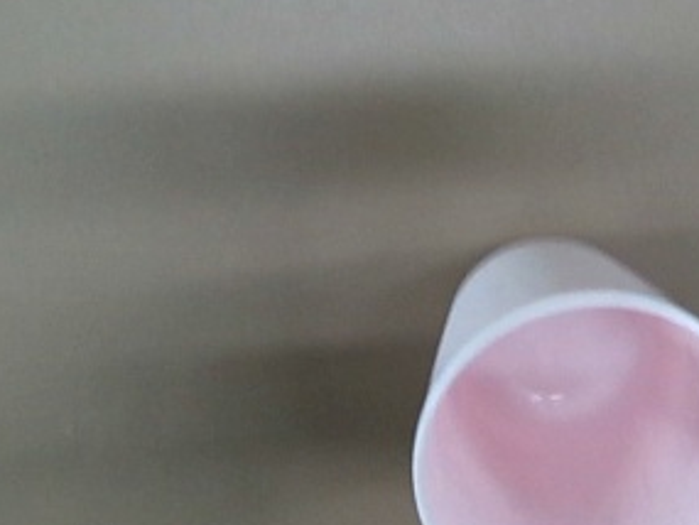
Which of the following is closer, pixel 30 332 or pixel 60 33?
pixel 60 33

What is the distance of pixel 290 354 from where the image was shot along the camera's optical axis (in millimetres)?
279

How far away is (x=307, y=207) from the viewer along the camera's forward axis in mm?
267

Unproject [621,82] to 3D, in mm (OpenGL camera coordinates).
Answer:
(75, 49, -252)

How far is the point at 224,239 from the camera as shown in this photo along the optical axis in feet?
0.888

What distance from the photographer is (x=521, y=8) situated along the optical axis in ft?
0.814

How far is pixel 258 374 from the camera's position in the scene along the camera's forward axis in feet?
0.922

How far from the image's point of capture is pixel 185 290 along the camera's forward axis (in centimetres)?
27.6

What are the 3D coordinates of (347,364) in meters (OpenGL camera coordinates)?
(0.000, -0.029, -0.279)

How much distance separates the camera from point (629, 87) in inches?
9.91

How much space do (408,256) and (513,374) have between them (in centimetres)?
4.6

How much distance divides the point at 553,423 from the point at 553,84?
9.4 centimetres

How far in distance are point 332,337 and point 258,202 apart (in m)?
0.044

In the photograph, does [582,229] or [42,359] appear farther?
[42,359]

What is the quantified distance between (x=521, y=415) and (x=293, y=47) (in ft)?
0.394

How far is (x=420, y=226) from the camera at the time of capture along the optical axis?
10.48 inches

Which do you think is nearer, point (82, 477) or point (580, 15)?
point (580, 15)

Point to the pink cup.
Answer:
(592, 435)
